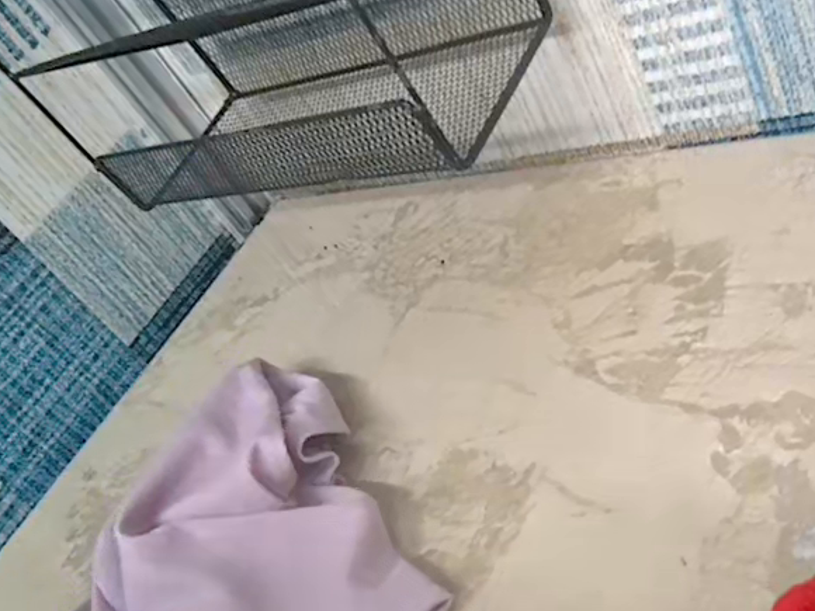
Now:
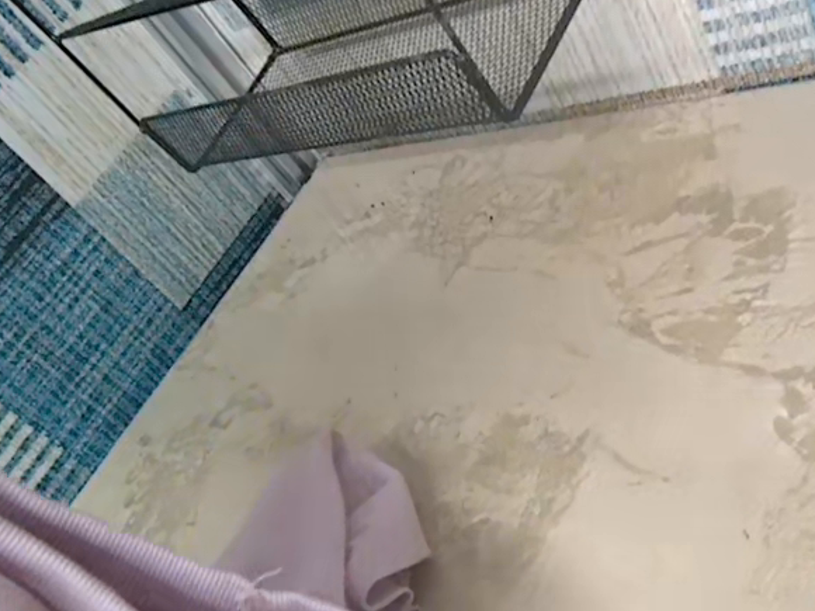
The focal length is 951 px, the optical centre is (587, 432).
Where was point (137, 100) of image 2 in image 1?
[92, 139]
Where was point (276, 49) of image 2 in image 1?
[232, 94]
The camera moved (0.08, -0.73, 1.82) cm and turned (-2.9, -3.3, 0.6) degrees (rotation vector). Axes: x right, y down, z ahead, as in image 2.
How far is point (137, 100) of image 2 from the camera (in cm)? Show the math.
Match in image 1: (92, 139)
Lens distortion: small, but non-square pixels can throw off triangulation
Depth by eye ≈ 76.1 cm
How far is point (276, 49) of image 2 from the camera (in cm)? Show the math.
Match in image 1: (232, 94)
Lens distortion: small, but non-square pixels can throw off triangulation
Depth by eye ≈ 72.4 cm
